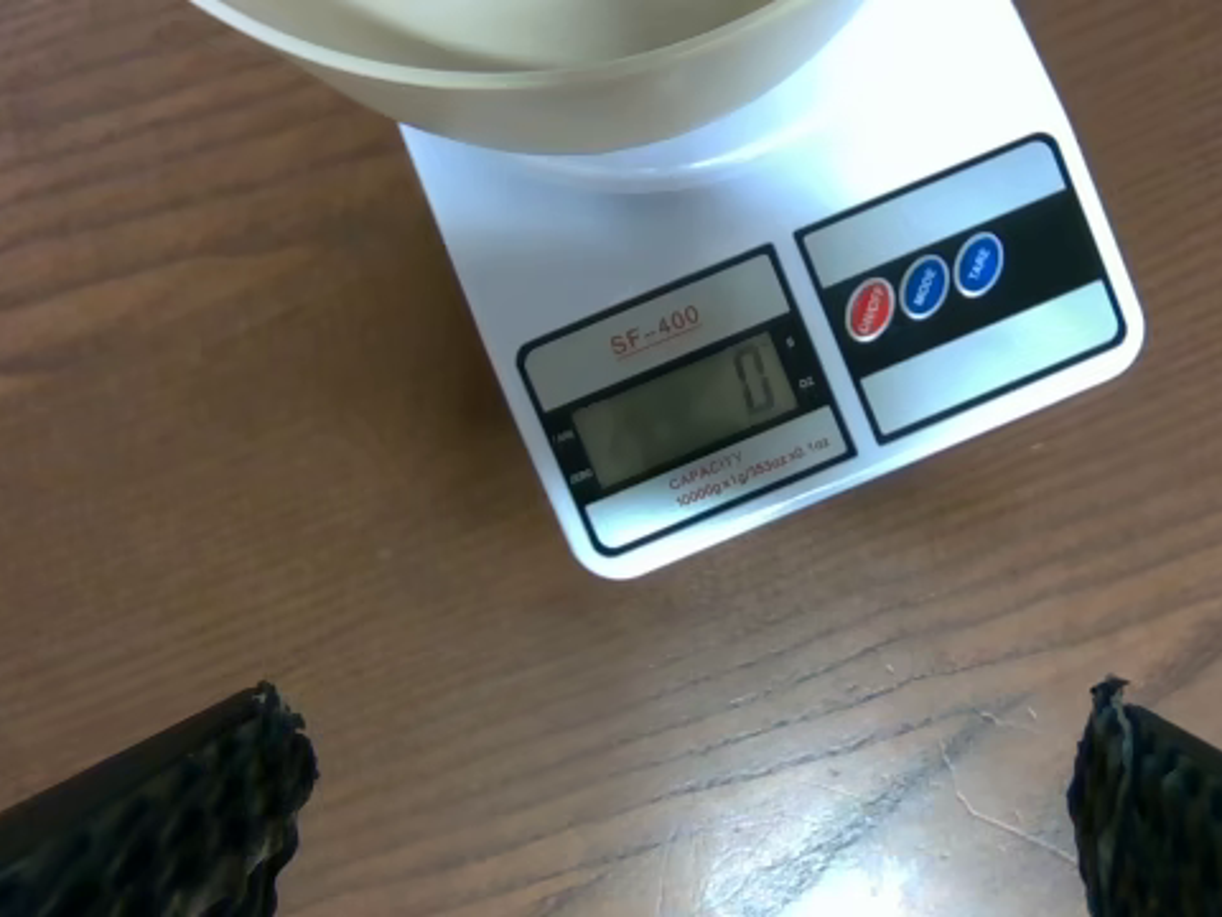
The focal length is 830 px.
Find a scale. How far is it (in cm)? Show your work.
Position in the image: (795, 291)
Endpoints: (491, 363), (1072, 135)
Span in the image = sqrt((1072 - 491)^2 + (363 - 135)^2) = 624 px
Actual span: about 15.0 cm
Depth = focal length * actual span / span in the image = 830 * 15.0 / 624 = 20.0 cm
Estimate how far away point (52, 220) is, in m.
0.227
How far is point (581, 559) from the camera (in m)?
0.200
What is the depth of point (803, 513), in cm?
21.4
